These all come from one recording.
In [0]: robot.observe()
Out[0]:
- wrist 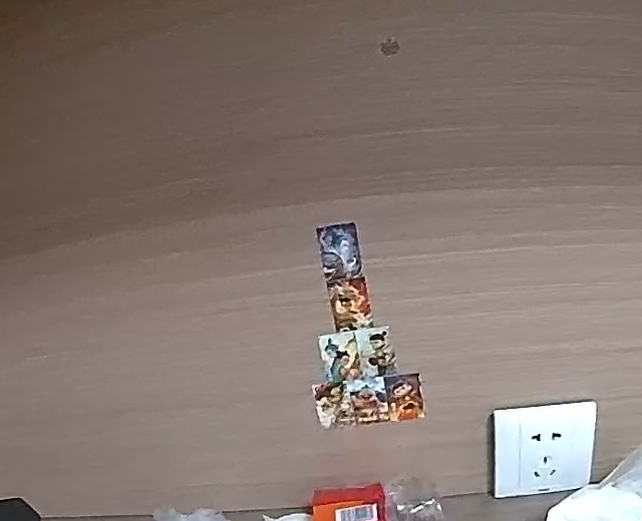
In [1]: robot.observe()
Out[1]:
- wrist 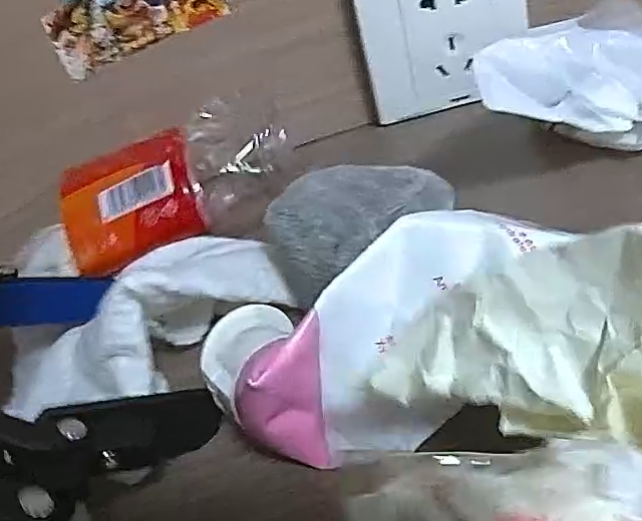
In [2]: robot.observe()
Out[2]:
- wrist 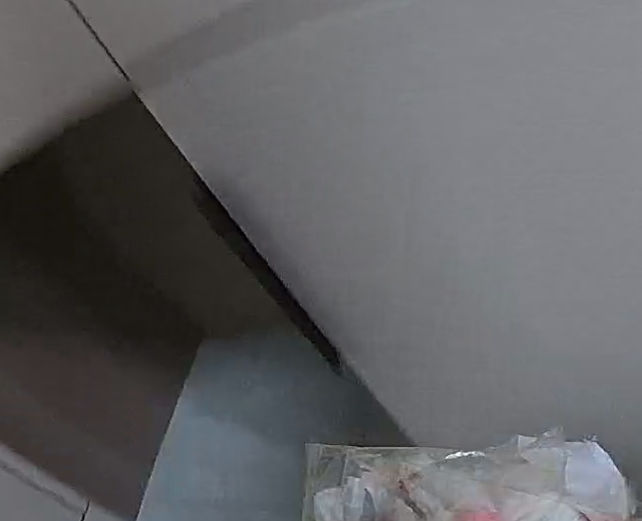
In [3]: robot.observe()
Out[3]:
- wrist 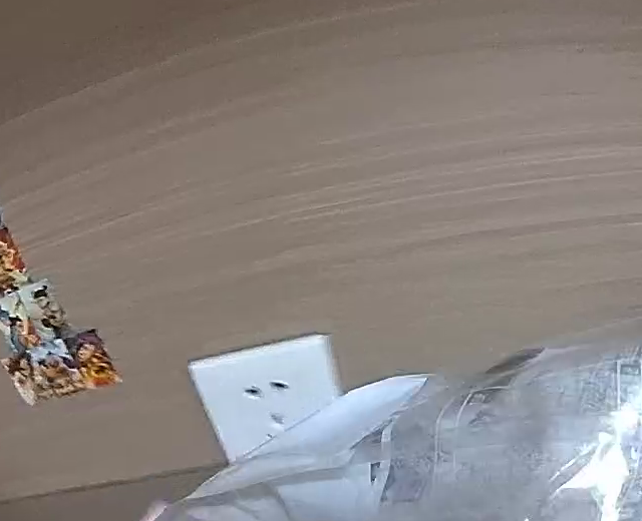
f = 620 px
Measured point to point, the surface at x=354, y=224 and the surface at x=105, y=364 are 7.3 in apart.
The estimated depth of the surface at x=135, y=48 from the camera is 12.2 in.
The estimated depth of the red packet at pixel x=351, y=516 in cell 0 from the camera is 16.7 in.
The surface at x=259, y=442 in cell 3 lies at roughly 15.3 in from the camera.
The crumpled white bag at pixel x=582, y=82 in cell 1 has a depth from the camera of 8.6 in.
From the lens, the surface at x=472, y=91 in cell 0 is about 16.0 in away.
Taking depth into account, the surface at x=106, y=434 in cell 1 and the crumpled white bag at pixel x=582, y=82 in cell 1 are 8.0 in apart.
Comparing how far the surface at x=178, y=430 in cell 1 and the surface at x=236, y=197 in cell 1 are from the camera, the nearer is the surface at x=178, y=430 in cell 1.
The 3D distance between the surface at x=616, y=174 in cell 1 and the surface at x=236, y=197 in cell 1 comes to 6.7 in.
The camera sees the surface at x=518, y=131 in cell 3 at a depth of 12.3 in.
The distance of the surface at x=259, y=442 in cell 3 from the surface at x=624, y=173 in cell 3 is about 10.9 in.
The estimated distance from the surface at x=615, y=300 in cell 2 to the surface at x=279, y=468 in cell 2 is 26.8 in.
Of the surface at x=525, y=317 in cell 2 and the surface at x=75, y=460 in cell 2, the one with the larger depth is the surface at x=75, y=460 in cell 2.
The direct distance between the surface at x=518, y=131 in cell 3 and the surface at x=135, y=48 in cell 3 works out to 8.1 in.
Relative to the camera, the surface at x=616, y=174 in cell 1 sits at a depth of 8.9 in.
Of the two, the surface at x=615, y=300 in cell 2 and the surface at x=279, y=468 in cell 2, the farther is the surface at x=279, y=468 in cell 2.
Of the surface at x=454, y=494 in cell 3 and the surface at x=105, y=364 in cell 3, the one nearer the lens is the surface at x=454, y=494 in cell 3.
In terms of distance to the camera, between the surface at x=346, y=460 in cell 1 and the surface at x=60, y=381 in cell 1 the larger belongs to the surface at x=60, y=381 in cell 1.
